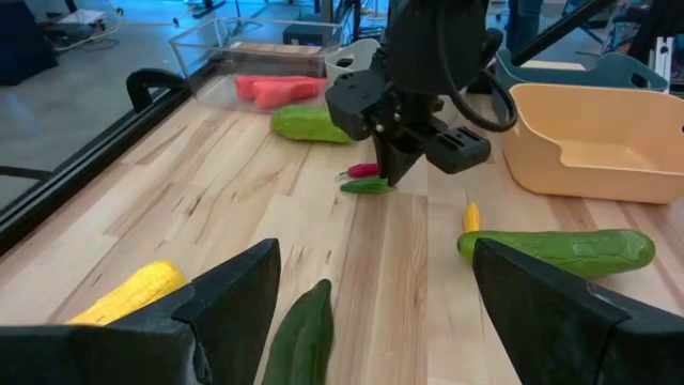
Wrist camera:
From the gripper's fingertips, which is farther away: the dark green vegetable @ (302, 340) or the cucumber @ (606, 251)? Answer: The cucumber
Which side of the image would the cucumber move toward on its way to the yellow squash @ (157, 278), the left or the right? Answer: Left
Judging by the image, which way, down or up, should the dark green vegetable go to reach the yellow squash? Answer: Up
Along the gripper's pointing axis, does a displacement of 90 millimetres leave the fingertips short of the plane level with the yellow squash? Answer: Yes
